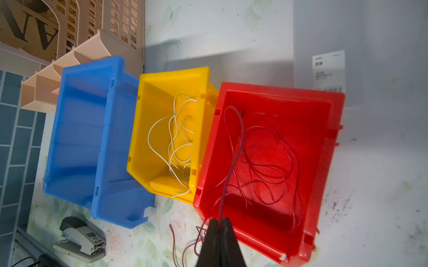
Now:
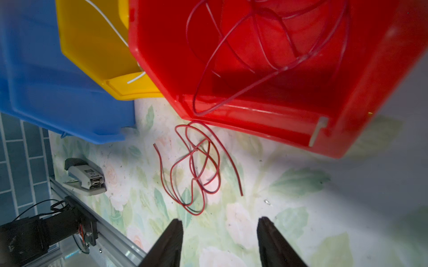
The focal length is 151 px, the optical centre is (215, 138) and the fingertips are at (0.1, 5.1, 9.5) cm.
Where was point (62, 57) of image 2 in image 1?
[123, 171]
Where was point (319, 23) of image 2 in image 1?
[283, 187]
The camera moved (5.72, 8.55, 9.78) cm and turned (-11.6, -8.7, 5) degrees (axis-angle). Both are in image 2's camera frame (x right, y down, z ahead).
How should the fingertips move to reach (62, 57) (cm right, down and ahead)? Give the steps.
In image 1: (123, 171)
Lens distortion: small
Without the rotation = (123, 171) rotated by (11.6, 8.7, -5) degrees = (155, 145)
Parallax in x = 155 - 62 = 93 px
Pixels from centre = 155 - 215 = -60 px
Depth = (focal length · move right - pixels from centre · move ahead) / parallax = (151 · 5.72 - (-60) · 9.78) / 93 = (863.72 - (-586.8)) / 93 = 1450.52 / 93 = 15.6 cm
Right of the camera ≈ -16.0 cm
Down from the camera ≈ -7.8 cm
Offset = (right, down, depth) - fingertips = (-16.0, -7.8, 15.6) - (0.1, 5.1, 9.5) = (-16.1, -12.9, 6.1) cm
Is that point where the fingertips would close? no
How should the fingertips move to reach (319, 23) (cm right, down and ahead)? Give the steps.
In image 1: (283, 187)
Lens distortion: small, but non-square pixels can throw off triangulation
Estimated depth ≈ 10.1 cm
Right of the camera ≈ 7.0 cm
Down from the camera ≈ -7.2 cm
Offset = (right, down, depth) - fingertips = (7.0, -7.2, 10.1) - (0.1, 5.1, 9.5) = (6.9, -12.3, 0.6) cm
Is that point where the fingertips would close? no
